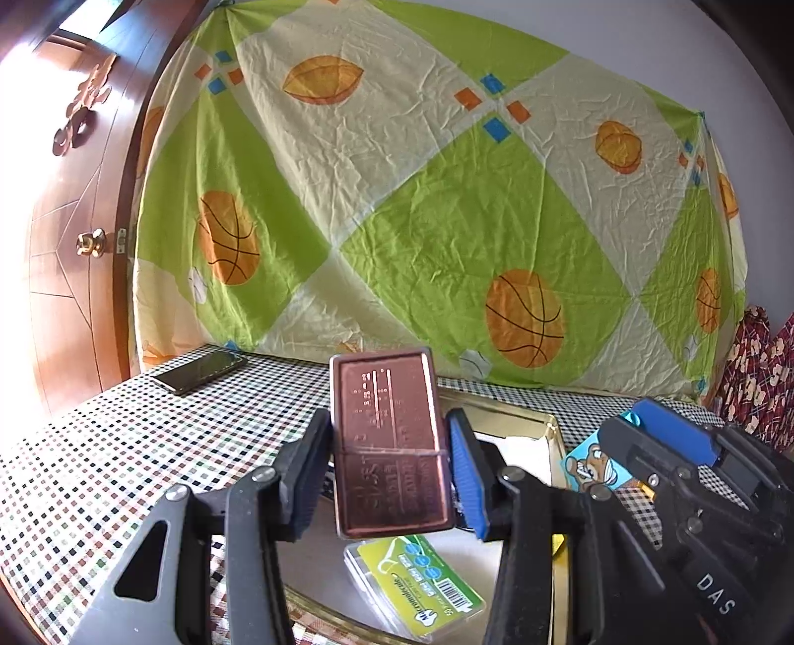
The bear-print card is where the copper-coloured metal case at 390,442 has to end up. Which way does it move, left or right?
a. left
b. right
b.
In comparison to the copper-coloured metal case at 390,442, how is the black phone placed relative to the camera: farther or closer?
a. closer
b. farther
b.
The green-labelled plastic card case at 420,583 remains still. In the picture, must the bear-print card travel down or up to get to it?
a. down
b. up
a.
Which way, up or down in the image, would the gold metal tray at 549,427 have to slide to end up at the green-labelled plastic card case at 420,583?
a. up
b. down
b.
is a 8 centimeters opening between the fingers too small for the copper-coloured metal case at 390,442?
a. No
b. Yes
a.
